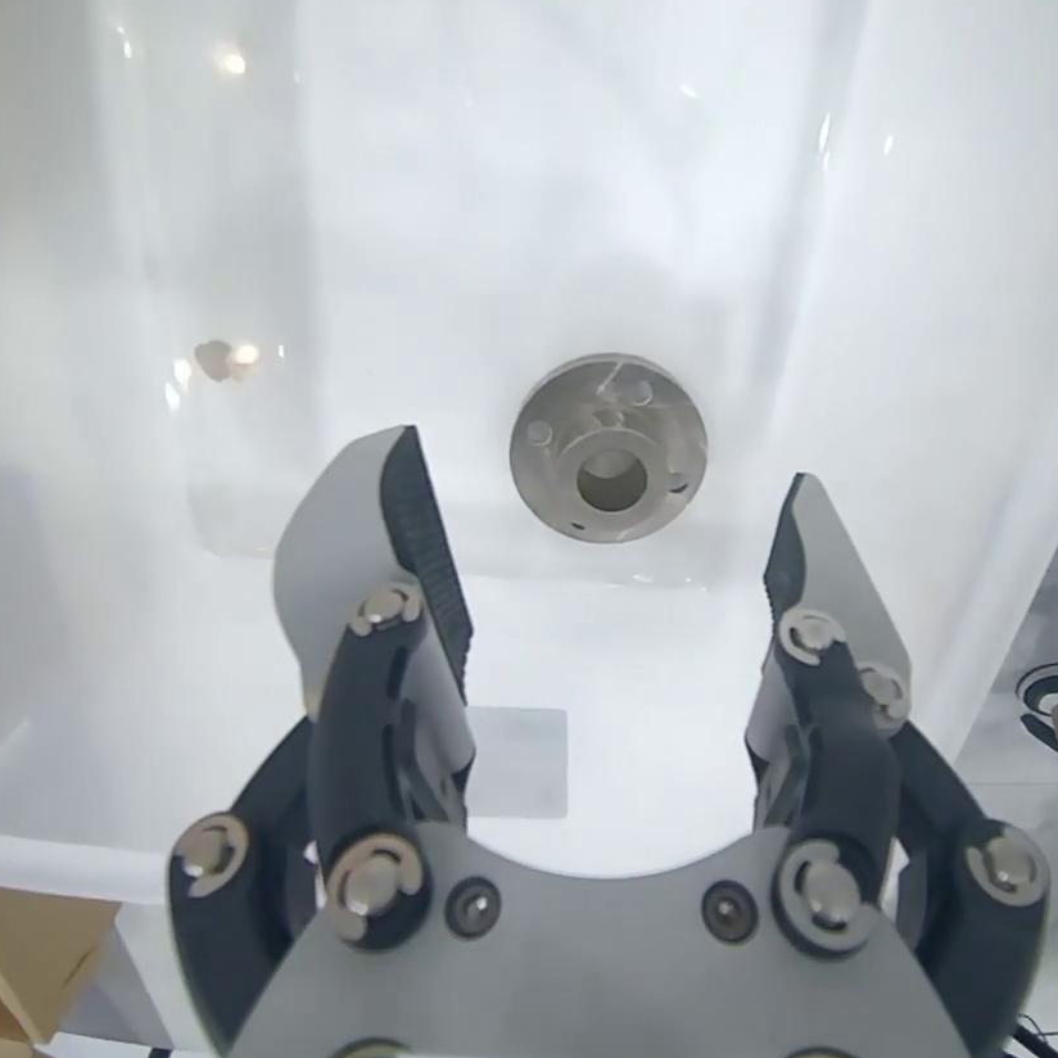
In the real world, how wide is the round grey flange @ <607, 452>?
approx. 50 millimeters
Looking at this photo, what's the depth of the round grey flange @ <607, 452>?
approx. 158 millimeters
